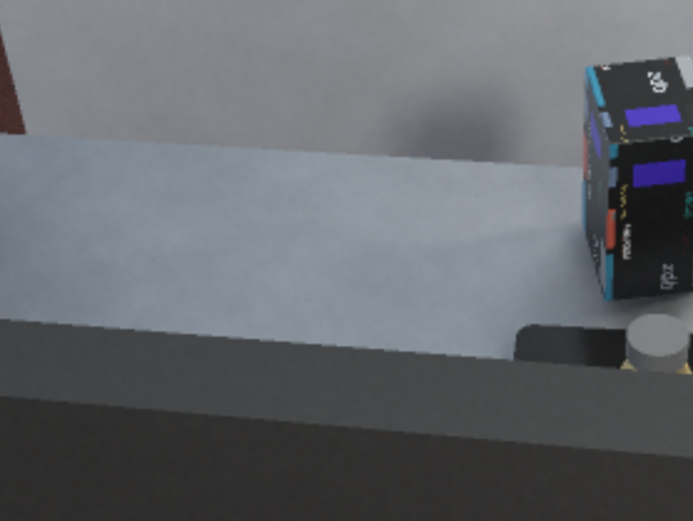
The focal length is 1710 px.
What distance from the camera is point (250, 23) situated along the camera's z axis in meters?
1.526

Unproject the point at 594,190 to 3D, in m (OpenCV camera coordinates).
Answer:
(0.154, -0.043, 1.069)

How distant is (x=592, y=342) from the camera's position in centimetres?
103.6

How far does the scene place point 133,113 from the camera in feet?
5.313

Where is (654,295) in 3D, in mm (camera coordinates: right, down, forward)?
(193, 22, 1074)

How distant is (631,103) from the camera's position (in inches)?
40.25

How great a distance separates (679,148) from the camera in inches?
39.38

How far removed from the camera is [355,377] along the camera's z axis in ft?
1.011

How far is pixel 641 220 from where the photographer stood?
3.391 feet

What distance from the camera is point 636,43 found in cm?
146.1

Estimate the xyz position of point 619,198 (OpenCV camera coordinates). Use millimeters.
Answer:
(162, -37, 1021)

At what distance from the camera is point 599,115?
1021 mm
